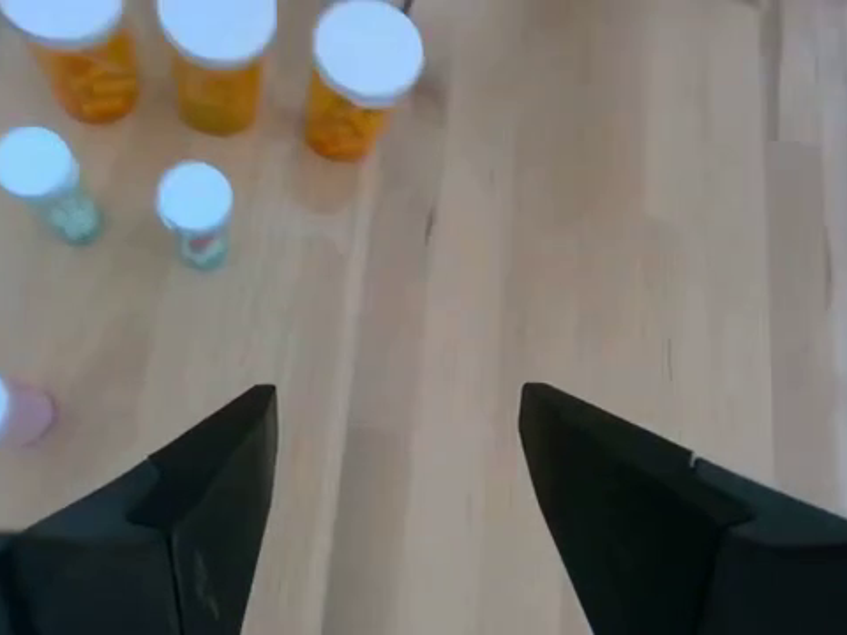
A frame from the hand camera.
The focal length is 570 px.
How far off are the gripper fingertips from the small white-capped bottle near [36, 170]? around 16.6 cm
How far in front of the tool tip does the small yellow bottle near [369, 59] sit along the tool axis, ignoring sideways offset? around 15.5 cm
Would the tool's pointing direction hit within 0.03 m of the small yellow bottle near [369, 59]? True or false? false
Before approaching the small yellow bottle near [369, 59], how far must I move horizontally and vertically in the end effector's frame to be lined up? left: 0.3 cm, up: 7.1 cm
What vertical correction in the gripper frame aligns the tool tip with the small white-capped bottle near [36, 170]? up: 3.3 cm
